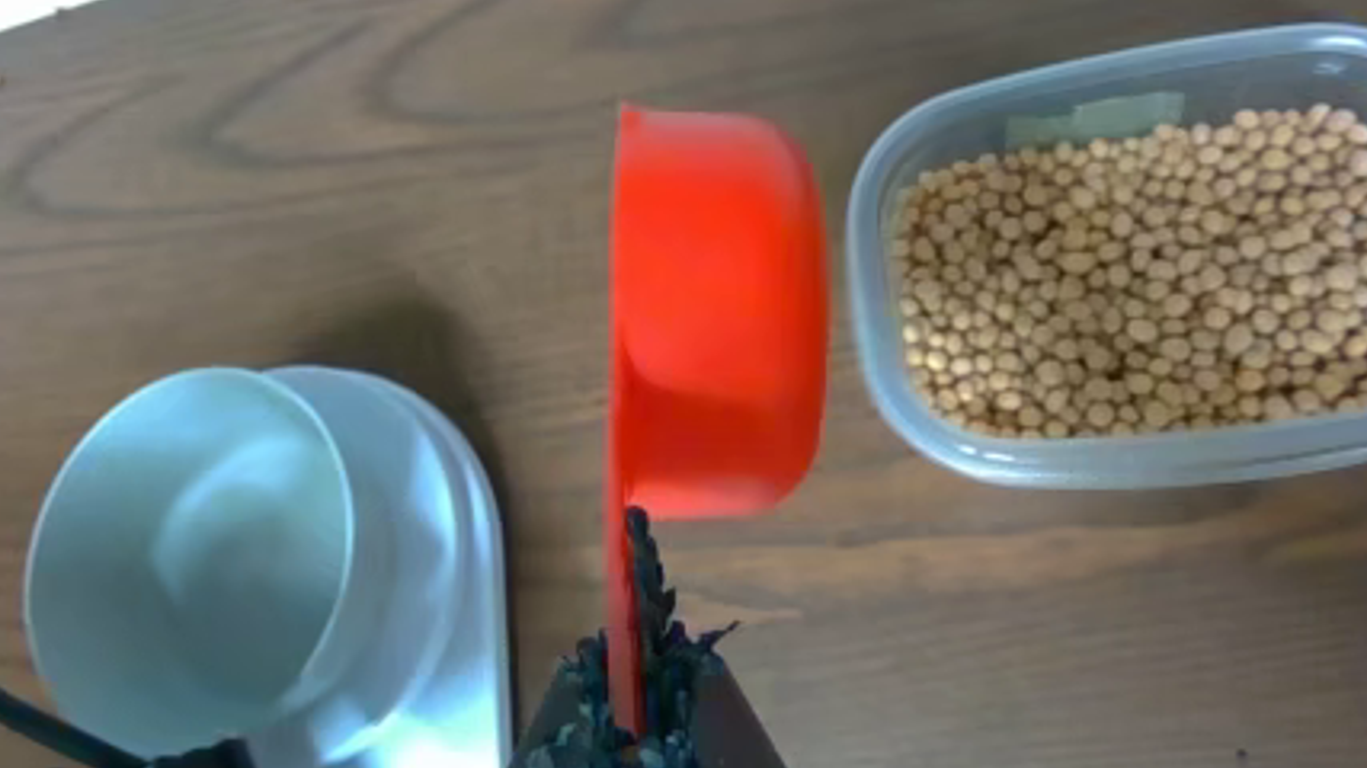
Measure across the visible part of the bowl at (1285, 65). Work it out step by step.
Real size ≈ 12.0 cm
Edges: (1164, 46), (1226, 480)
Apparent size = √((1226 - 1164)² + (480 - 46)²) = 438 px
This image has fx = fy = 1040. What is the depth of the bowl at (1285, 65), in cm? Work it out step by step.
Distance from the camera = focal length × real size / apparent size = 1040 × 12.0 / 438 = 28.5 cm
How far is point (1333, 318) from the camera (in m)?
0.269
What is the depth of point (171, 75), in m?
0.504
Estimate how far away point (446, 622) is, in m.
0.340
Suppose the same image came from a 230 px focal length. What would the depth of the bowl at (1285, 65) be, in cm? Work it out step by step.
Distance from the camera = focal length × real size / apparent size = 230 × 12.0 / 438 = 6.3 cm
